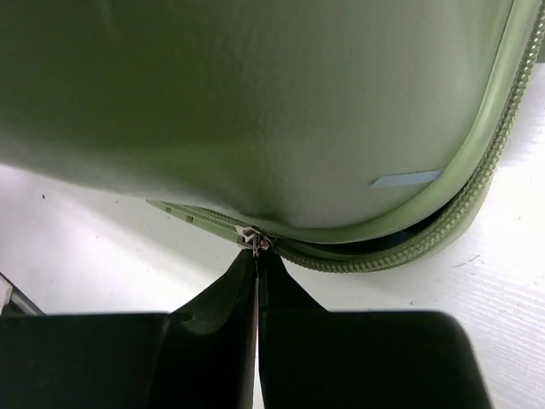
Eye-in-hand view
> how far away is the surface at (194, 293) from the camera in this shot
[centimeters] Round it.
29 cm
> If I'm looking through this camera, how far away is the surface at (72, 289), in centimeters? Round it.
39 cm
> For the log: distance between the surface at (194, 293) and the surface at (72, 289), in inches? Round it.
8 in
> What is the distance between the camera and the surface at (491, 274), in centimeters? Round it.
18 cm
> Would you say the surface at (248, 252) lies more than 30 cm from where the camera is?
No
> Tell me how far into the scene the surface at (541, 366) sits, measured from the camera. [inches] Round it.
7 in
